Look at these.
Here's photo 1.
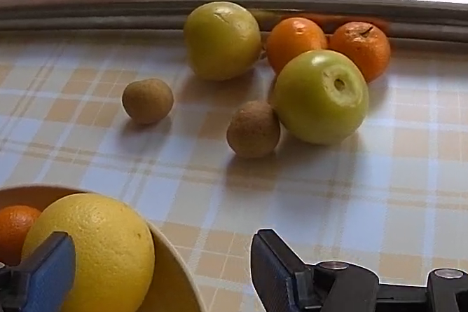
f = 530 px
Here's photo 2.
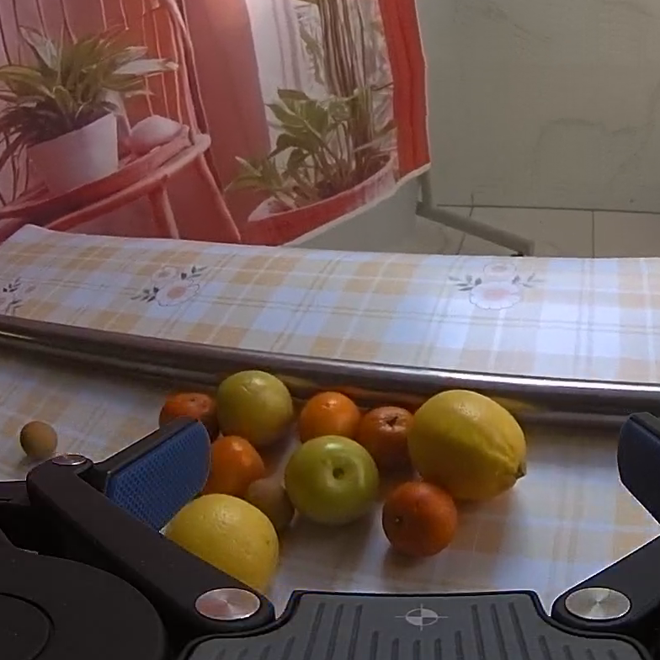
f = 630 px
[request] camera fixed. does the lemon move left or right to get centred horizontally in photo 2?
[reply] left
